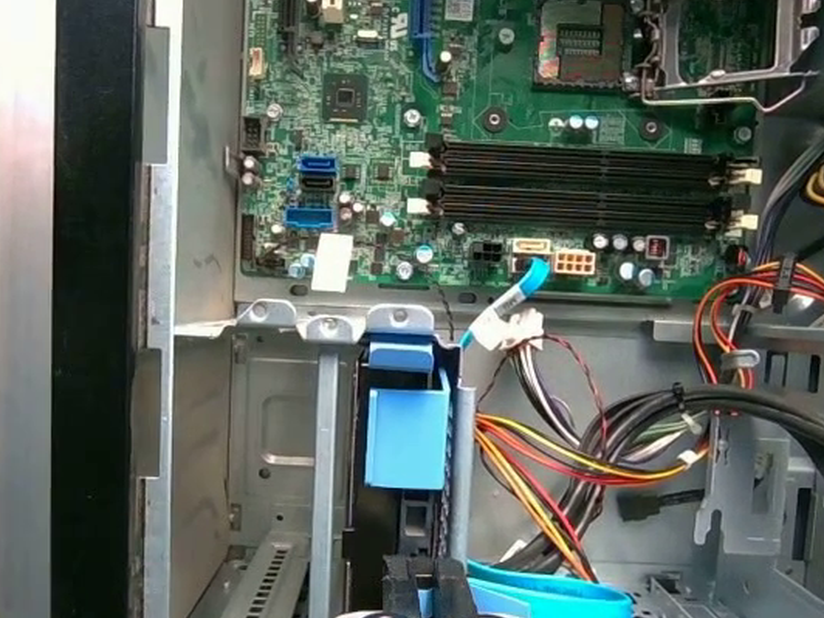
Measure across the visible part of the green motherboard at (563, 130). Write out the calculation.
True span ≈ 24.5 cm
Edges: (244, 124), (755, 134)
Apparent span = √((755 − 244)² + (134 − 124)²) = 511 px
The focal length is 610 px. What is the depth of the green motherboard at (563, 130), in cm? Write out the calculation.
Distance = focal length × true span ÷ apparent span = 610 × 24.5 ÷ 511 = 29.2 cm
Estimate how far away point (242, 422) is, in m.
0.320
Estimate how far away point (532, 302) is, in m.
0.311
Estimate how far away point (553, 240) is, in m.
0.297
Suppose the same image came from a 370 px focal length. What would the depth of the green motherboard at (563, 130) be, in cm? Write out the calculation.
Distance = focal length × true span ÷ apparent span = 370 × 24.5 ÷ 511 = 17.7 cm
